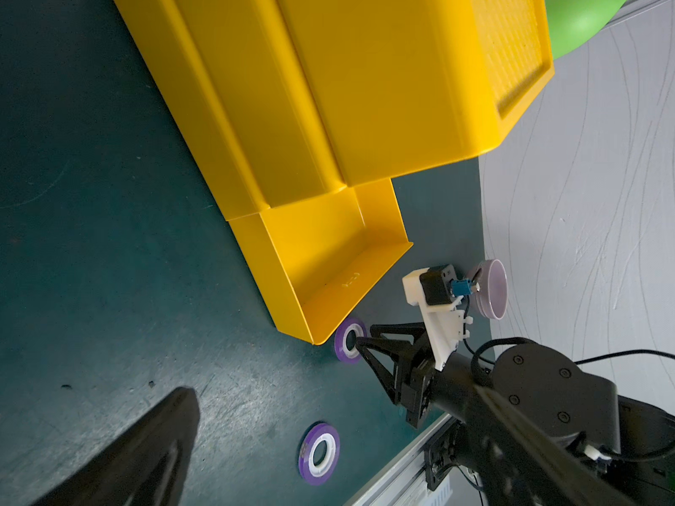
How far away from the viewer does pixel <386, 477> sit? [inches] 15.5
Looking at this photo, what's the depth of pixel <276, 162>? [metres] 0.168
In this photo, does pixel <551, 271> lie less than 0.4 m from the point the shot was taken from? no
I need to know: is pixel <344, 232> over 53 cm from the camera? no
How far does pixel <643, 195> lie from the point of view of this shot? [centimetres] 55.0
